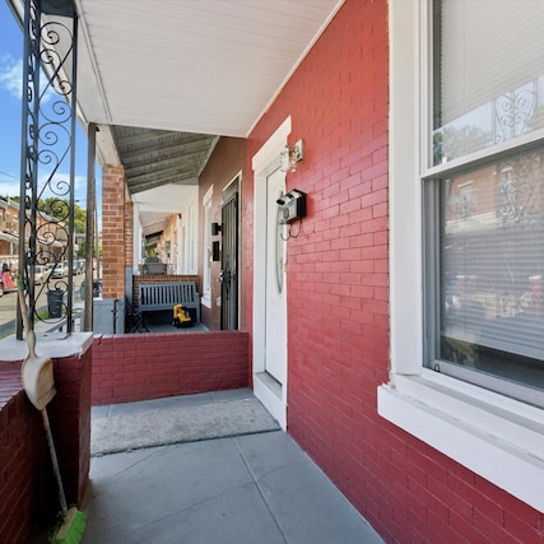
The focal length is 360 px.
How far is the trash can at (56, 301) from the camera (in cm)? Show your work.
Edge pixels: (56, 288), (56, 318)
Actual size ~ 19.8 cm
Apparent size = 318 - 288 = 30 px
Depth = focal length * actual size / apparent size = 360 * 19.8 / 30 = 237.6 cm
